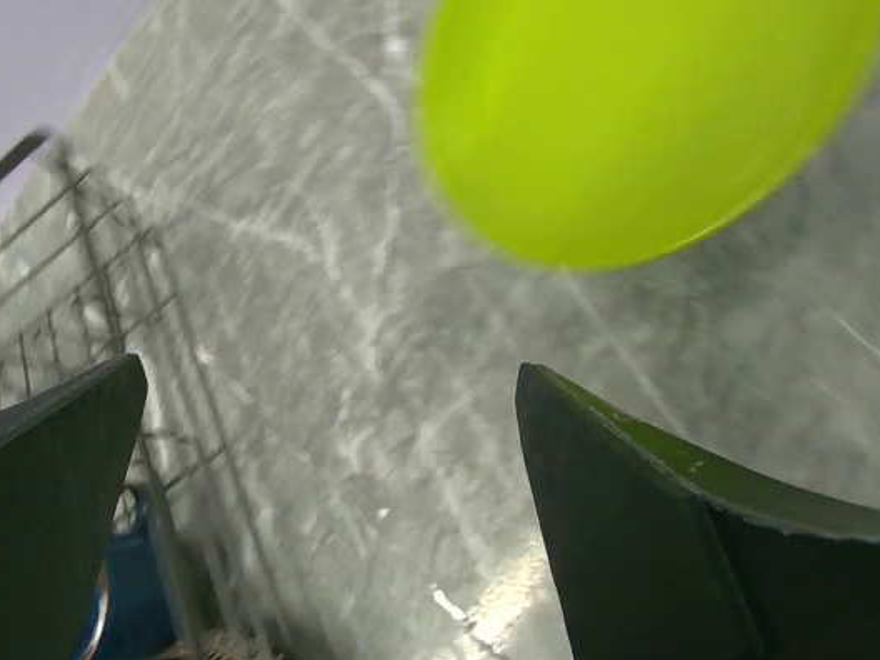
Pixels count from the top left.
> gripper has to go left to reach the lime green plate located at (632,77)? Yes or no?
No
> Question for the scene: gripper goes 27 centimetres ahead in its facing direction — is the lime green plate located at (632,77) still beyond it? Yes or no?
No
